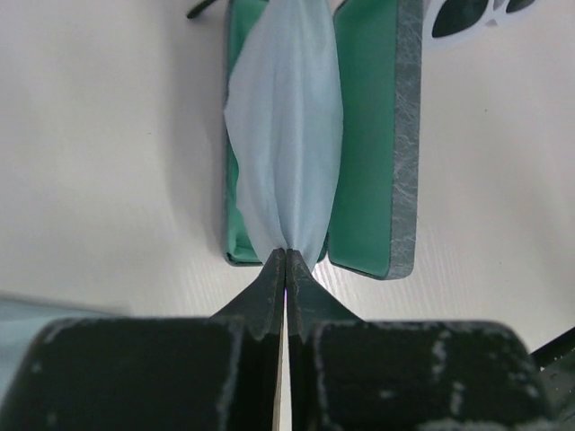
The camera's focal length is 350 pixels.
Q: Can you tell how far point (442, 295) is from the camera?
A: 284 mm
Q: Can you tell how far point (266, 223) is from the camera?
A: 154 mm
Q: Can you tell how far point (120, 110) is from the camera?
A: 197 mm
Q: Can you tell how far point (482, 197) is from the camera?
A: 296 mm
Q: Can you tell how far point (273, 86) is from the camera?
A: 153 mm
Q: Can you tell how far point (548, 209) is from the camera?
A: 325 mm
